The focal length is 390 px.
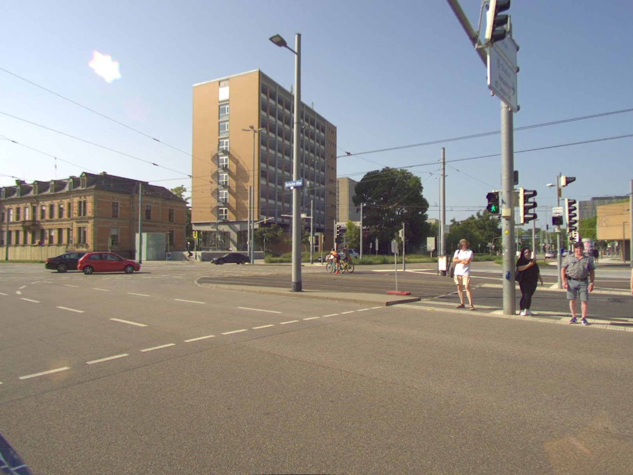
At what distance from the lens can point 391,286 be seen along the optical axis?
1841cm

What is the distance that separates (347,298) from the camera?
464 inches

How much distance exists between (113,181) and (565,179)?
6786cm

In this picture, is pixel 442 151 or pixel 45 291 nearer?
pixel 45 291

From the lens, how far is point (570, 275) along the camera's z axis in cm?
868

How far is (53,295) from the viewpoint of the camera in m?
12.7

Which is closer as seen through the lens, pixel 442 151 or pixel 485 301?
pixel 485 301

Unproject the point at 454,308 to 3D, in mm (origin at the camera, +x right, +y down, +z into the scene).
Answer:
(3607, 1815, 10484)

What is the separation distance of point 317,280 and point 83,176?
56004 millimetres

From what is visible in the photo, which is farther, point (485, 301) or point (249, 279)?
point (249, 279)

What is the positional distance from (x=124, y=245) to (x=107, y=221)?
4978 mm

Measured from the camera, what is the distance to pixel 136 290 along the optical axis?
15.3m

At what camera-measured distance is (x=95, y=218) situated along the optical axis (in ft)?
198

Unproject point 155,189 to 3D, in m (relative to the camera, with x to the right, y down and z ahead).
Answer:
(-31.03, -9.08, 74.73)

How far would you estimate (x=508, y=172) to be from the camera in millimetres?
9798

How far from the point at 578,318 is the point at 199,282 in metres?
16.1

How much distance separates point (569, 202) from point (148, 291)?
17.2 meters

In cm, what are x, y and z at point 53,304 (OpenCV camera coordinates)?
(-708, 176, 1032)

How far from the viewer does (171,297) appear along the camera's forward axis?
41.7ft

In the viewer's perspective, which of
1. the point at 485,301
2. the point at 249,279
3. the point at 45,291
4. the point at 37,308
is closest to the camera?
the point at 37,308

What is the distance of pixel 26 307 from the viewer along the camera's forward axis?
9.86m

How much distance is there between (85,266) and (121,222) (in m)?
43.5

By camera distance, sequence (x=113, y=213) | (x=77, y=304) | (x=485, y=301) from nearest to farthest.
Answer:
(x=77, y=304) → (x=485, y=301) → (x=113, y=213)
